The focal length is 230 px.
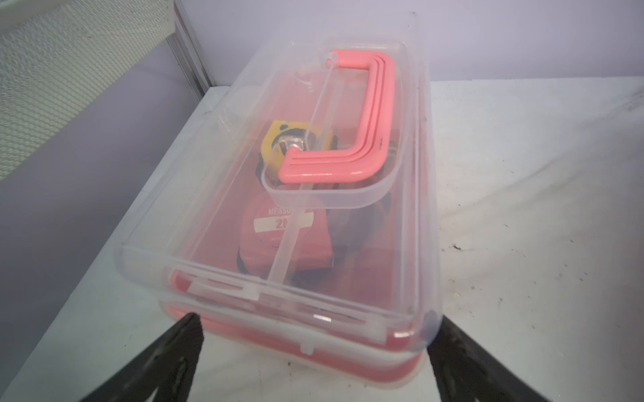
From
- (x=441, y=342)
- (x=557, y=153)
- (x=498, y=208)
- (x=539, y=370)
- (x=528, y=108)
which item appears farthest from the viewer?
(x=528, y=108)

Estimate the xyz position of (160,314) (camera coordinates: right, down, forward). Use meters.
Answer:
(-0.142, 0.098, 0.203)

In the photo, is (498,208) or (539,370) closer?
(539,370)

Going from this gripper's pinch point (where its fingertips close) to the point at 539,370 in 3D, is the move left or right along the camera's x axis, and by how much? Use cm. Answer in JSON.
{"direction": "right", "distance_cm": 15.2}

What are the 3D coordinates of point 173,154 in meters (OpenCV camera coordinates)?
(-0.214, -0.061, 0.335)

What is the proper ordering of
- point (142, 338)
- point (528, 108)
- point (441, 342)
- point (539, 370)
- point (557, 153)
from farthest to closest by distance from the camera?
1. point (528, 108)
2. point (557, 153)
3. point (142, 338)
4. point (539, 370)
5. point (441, 342)

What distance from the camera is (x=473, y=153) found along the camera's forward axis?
267 millimetres

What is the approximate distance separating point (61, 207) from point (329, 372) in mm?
330

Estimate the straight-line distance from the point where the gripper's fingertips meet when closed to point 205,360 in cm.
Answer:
14.2

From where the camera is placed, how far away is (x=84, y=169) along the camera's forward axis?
0.881 feet

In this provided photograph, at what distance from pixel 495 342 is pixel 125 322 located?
0.306 metres

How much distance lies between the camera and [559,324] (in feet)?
0.548

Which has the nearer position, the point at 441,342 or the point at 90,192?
the point at 441,342

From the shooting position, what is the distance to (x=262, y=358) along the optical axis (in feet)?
0.574

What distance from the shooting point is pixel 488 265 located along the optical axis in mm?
195

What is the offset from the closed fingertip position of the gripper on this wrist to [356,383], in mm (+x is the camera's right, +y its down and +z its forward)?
(28, 73, 66)

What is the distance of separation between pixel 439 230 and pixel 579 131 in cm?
22.8

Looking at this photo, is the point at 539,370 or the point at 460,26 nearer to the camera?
the point at 539,370

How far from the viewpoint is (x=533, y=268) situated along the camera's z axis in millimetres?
190

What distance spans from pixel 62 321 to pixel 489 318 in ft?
1.223

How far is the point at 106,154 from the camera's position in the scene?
11.20 inches

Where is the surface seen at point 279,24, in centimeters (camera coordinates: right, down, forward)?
(-6.5, -27.3, 37.8)

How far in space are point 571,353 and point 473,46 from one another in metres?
0.378

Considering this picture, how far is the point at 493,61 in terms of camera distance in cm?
35.2

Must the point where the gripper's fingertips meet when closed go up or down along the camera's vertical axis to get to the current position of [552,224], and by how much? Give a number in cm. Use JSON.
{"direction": "up", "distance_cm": 2.8}

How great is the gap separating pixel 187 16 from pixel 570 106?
0.571m

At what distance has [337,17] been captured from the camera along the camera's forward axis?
354mm
